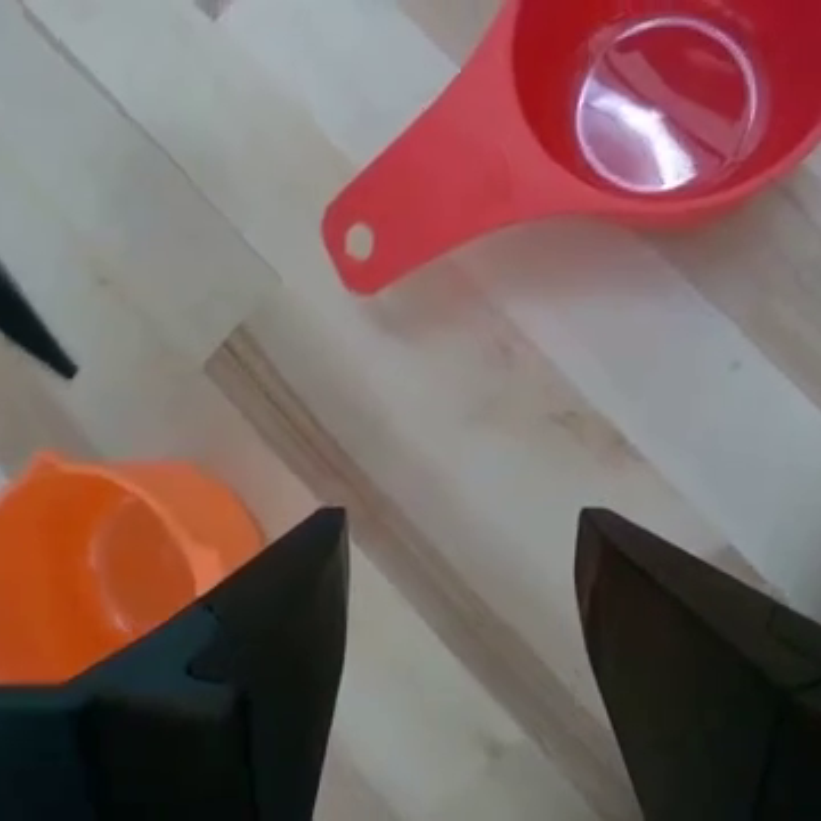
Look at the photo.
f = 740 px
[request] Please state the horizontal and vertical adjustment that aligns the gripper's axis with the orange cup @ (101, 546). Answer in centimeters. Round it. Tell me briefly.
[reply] Go 12 cm to the left and 8 cm down.
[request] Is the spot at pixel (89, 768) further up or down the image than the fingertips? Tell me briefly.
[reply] In the image, the spot at pixel (89, 768) appears further down.
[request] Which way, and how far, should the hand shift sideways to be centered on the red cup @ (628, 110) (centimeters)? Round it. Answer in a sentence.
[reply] To line the gripper up with the red cup @ (628, 110), it needs to move 6 cm to the right.
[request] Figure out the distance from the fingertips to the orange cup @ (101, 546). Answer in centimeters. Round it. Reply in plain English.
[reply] Straight-line range from the fingertips to the orange cup @ (101, 546): 20 cm.
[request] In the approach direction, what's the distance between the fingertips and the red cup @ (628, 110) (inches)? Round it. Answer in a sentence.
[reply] Along where the gripper points, the separation between its tips and the red cup @ (628, 110) is 5 in.
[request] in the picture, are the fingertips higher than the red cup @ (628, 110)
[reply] No.
